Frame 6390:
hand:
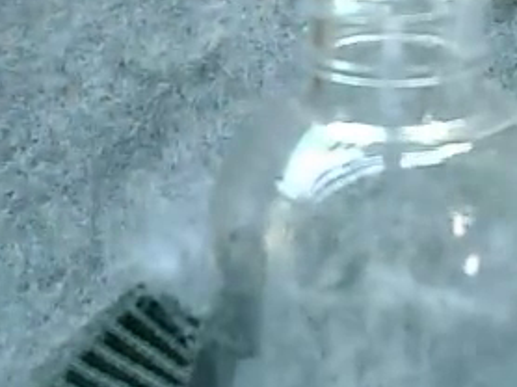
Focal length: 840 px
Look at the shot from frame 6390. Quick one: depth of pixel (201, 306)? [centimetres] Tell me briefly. 11.7 cm, roughly.
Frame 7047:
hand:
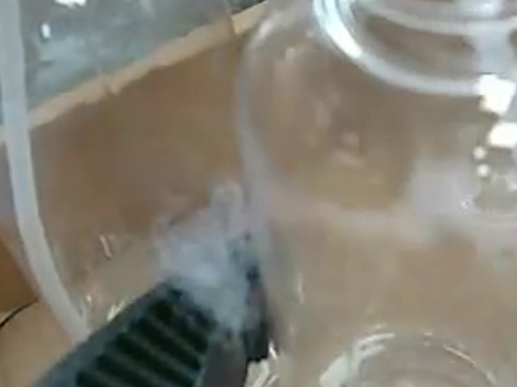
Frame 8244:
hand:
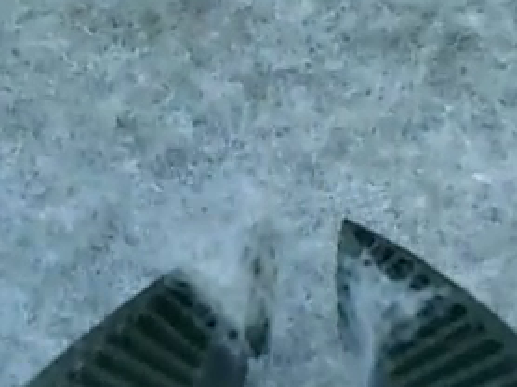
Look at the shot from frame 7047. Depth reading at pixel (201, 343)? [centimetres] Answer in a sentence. The camera is 10.8 cm from pixel (201, 343).
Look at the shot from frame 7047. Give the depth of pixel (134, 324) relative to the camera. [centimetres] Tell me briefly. Somewhere near 10.6 cm.
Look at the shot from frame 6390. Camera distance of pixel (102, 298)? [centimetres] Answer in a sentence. It's 19.5 cm away.
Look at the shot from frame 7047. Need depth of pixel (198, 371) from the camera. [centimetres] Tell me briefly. Maybe 10.4 cm.
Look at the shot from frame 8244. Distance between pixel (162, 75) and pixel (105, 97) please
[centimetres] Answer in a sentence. It's about 1.1 cm.
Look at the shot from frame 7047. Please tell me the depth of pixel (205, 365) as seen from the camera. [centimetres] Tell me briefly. 10.5 cm from the camera.
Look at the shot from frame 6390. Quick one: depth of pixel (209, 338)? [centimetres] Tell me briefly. Somewhere near 11.5 cm.
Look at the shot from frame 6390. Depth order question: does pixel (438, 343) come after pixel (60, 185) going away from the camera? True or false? false
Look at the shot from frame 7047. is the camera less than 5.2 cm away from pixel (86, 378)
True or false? false
